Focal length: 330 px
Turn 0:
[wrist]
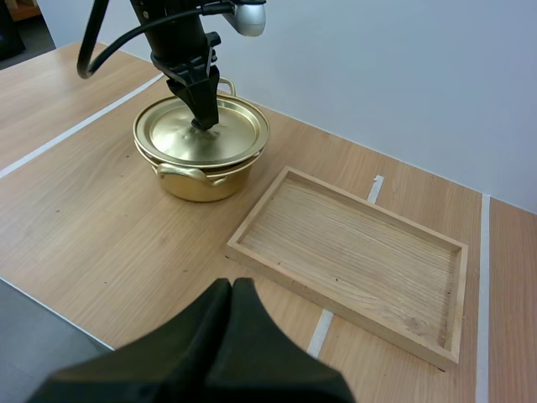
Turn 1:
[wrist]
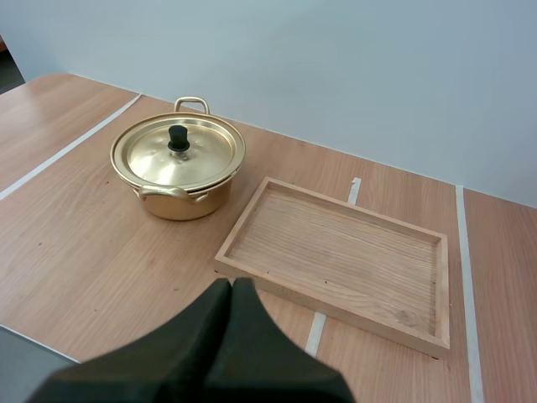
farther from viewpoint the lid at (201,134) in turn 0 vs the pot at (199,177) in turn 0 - the lid
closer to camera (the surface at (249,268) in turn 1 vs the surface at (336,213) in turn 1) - the surface at (249,268) in turn 1
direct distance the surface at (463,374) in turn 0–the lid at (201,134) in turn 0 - 0.39 m
